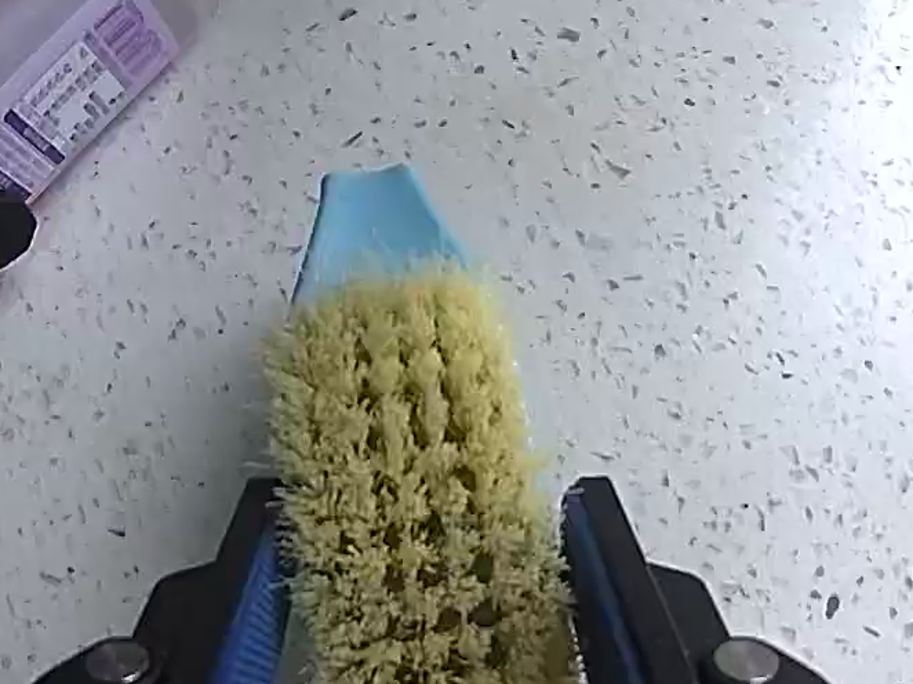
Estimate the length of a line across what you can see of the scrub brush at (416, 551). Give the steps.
True span ≈ 3.5 cm
Edges: (290, 576), (557, 525)
Span in the image = √((557 - 290)² + (576 - 525)²) = 272 px
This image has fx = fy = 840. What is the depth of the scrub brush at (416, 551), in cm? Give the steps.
Depth = focal length · true span / span in the image = 840 · 3.5 / 272 = 10.8 cm
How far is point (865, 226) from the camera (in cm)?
17.5
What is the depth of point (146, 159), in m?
0.211
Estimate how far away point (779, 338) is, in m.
0.171
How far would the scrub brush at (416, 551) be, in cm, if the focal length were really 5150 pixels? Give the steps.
Depth = focal length · true span / span in the image = 5150 · 3.5 / 272 = 66.3 cm
